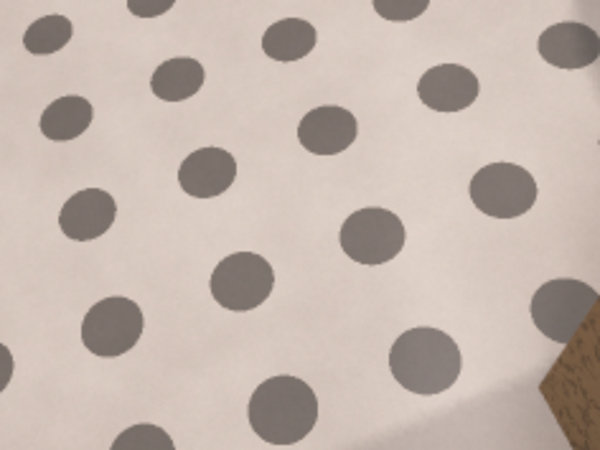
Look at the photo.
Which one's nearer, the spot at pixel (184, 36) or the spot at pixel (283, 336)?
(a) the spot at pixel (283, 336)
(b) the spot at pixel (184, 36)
a
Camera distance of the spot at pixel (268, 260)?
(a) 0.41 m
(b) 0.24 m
b
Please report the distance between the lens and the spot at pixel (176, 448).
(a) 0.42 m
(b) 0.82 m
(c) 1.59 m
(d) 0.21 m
d
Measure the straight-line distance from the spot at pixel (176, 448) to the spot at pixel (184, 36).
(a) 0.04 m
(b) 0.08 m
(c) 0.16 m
c
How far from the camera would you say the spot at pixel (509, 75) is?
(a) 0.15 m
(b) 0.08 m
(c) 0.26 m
c
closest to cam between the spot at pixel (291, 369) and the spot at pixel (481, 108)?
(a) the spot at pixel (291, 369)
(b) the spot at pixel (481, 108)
a
